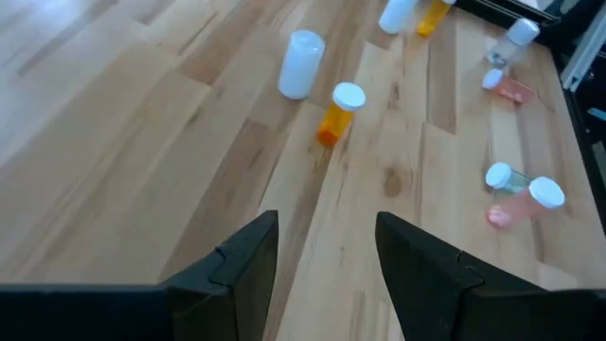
> In this frame, does nudging the orange bottle at (340, 113) right put more distance between it and the gripper?
yes
> Hey, are your fingertips off to the left of the white bottle at (300, 64)?
no
